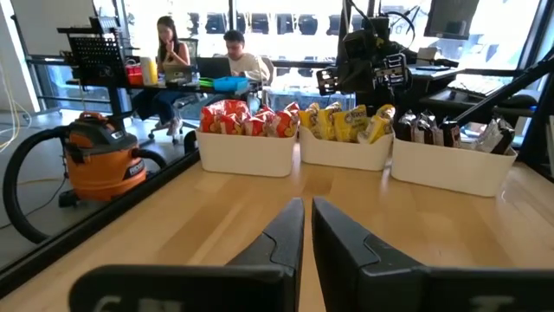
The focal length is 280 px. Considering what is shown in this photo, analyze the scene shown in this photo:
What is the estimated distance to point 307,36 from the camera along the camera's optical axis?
2.843 meters

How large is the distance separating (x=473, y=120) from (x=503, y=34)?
9.796 ft

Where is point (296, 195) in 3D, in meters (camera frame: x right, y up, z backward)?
(0.030, -0.063, -0.491)

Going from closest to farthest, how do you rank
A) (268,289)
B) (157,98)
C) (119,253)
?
(268,289) → (119,253) → (157,98)

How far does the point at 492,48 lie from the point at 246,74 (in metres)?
2.529

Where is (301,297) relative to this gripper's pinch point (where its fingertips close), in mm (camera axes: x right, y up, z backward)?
(13, -125, -180)

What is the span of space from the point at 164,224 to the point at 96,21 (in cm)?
218.5

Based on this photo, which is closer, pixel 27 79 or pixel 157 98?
pixel 157 98

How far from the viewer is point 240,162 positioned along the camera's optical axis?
0.546m

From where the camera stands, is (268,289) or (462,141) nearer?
(268,289)

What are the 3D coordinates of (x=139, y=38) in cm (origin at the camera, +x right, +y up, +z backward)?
(-142.1, 122.4, -282.5)

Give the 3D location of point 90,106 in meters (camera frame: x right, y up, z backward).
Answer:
(-2.243, 0.628, -3.293)

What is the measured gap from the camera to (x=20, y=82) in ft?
11.102

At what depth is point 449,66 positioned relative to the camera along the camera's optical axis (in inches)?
52.45

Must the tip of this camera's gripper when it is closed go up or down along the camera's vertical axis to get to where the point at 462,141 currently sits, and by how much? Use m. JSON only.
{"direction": "up", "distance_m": 0.052}

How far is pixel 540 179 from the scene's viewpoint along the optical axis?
1.894 ft

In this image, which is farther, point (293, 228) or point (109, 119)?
point (109, 119)

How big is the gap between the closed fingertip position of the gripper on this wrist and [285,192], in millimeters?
390

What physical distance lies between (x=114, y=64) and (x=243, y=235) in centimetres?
222.6

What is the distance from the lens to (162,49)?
2580 mm

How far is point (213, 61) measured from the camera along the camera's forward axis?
236.0cm

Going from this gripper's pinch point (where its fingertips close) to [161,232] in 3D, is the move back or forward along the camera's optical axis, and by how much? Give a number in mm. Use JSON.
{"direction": "forward", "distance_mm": 272}

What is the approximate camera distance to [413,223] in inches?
16.60

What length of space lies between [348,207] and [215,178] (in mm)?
255

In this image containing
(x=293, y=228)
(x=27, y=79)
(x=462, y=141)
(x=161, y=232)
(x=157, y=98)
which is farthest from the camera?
(x=27, y=79)

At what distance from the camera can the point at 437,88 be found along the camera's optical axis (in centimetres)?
109.8

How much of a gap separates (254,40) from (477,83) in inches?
91.17
